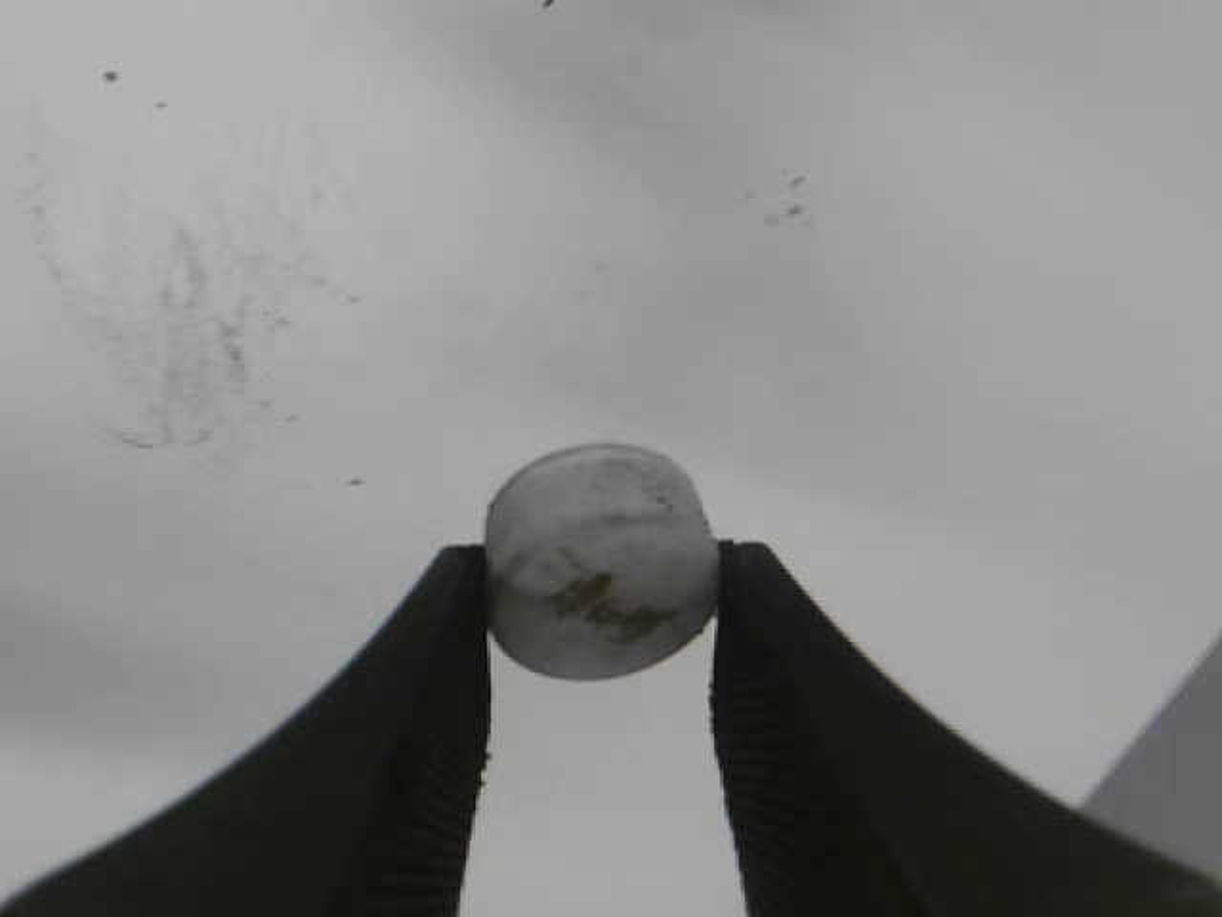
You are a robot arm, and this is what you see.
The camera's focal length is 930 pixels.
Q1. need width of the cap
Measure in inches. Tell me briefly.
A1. Roughly 1.1 inches.

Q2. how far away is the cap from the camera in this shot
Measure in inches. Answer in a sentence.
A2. The cap sits about 4.4 inches away.

